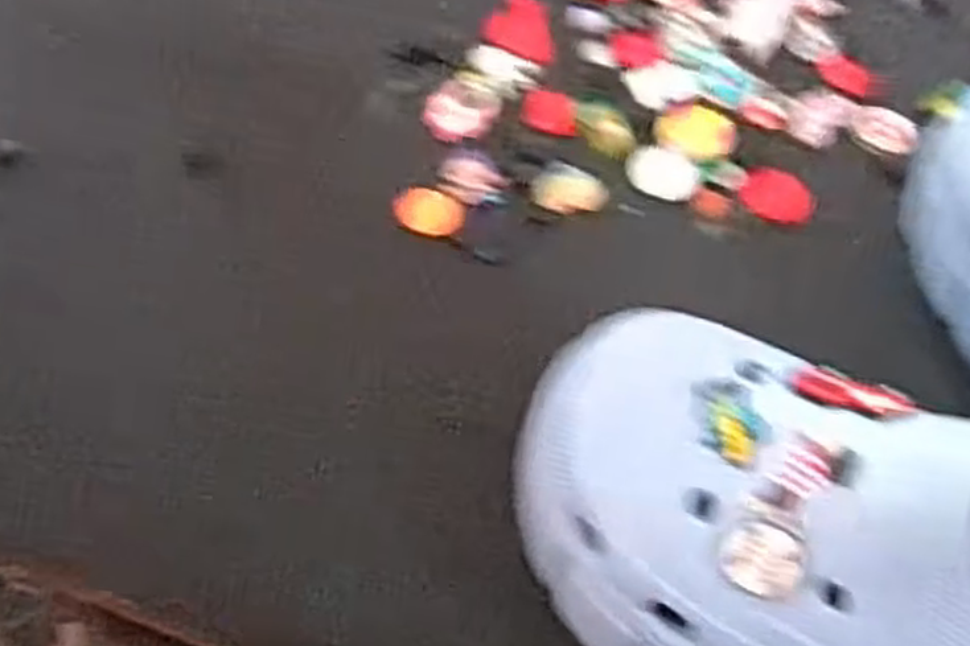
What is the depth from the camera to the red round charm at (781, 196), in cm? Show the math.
Opposite edges: (737, 198), (815, 198)
Real size across the line of sight ≈ 3.4 cm
Size in pixels = 815 − 737 = 78 px
Focal length ≈ 1000 px
Depth = focal length × real size / size in pixels = 1000 × 3.4 / 78 = 43.6 cm
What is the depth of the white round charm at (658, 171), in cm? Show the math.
Opposite edges: (626, 174), (700, 174)
Real size across the line of sight ≈ 3.3 cm
Size in pixels = 700 − 626 = 74 px
Depth = focal length × real size / size in pixels = 1000 × 3.3 / 74 = 44.6 cm
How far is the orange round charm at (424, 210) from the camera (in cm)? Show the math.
Opposite edges: (392, 212), (466, 212)
Real size across the line of sight ≈ 3.3 cm
Size in pixels = 466 − 392 = 74 px
Depth = focal length × real size / size in pixels = 1000 × 3.3 / 74 = 44.6 cm
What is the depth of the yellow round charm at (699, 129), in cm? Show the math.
Opposite edges: (653, 133), (736, 133)
Real size across the line of sight ≈ 3.7 cm
Size in pixels = 736 − 653 = 83 px
Depth = focal length × real size / size in pixels = 1000 × 3.7 / 83 = 44.6 cm
